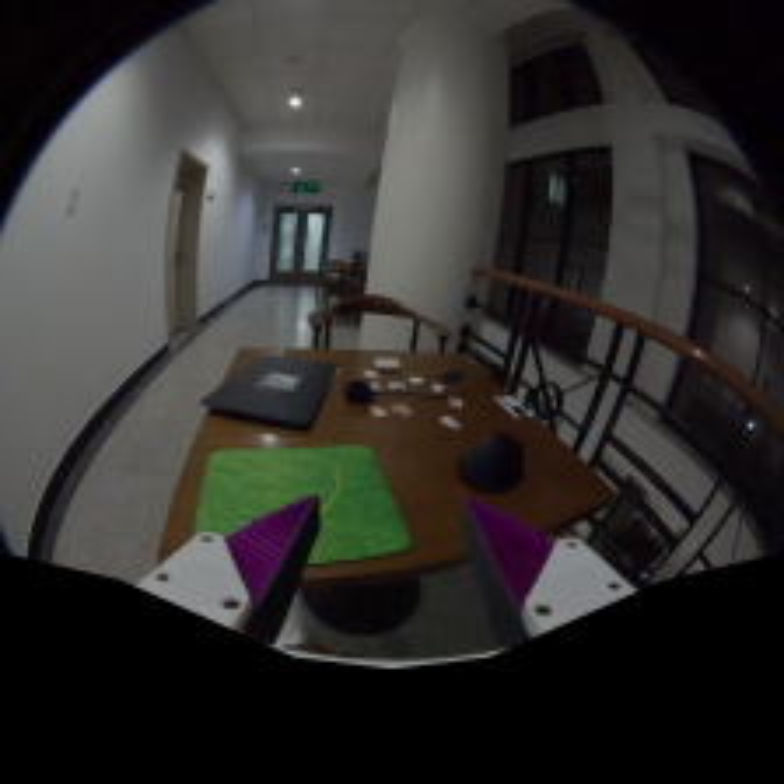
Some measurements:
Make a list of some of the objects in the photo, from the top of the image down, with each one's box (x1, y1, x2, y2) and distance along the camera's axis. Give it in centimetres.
1. glass double door: [273, 206, 332, 284]; 632.2 cm
2. wooden chair: [308, 294, 452, 354]; 150.8 cm
3. black laptop: [203, 357, 336, 430]; 59.0 cm
4. black cap: [458, 434, 525, 494]; 41.2 cm
5. green mat: [196, 444, 410, 564]; 35.7 cm

